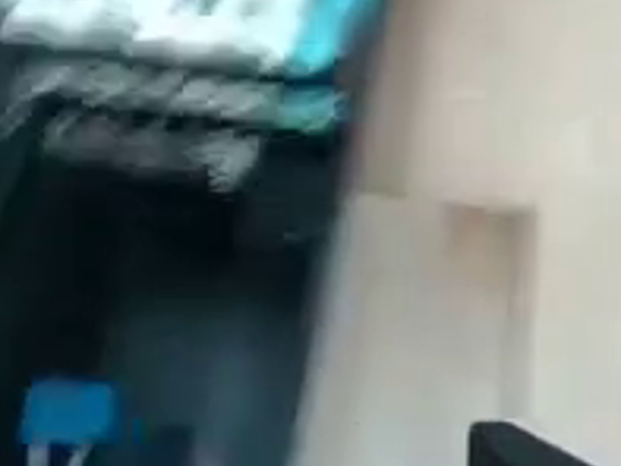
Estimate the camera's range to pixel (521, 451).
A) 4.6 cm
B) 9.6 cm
B) 9.6 cm
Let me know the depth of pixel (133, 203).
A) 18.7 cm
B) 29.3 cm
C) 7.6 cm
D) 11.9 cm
A) 18.7 cm
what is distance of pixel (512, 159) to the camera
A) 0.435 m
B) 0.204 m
B) 0.204 m
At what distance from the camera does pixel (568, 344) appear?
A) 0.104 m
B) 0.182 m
B) 0.182 m
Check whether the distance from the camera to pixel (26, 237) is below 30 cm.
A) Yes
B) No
A) Yes
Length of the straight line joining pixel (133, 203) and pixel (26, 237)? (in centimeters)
2.3 cm
